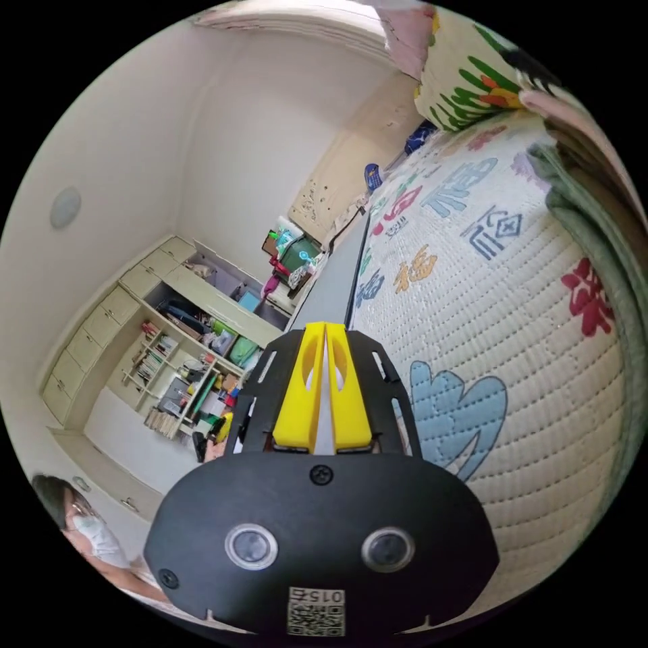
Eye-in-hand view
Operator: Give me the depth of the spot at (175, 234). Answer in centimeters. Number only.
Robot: 279.1
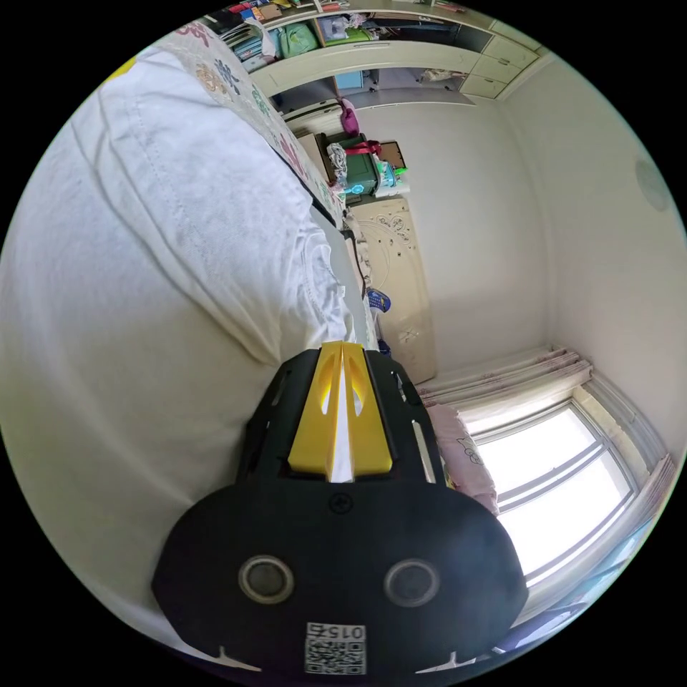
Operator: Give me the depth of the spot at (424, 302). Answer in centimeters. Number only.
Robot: 228.3
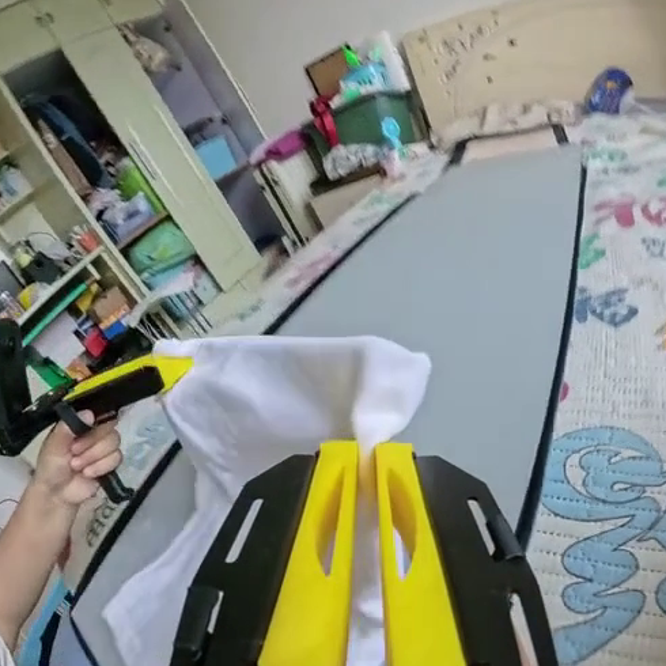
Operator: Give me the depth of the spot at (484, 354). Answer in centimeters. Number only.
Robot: 40.7
